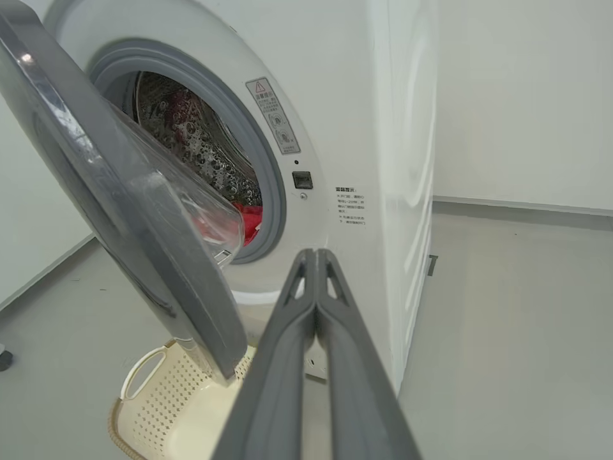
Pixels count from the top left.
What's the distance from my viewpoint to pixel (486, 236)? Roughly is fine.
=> ~83 cm
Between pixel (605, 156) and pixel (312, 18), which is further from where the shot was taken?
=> pixel (605, 156)
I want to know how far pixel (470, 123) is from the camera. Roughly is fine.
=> ~73 cm
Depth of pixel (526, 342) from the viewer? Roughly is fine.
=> ~57 cm
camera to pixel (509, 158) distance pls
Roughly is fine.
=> ~74 cm
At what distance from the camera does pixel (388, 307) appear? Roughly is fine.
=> ~38 cm
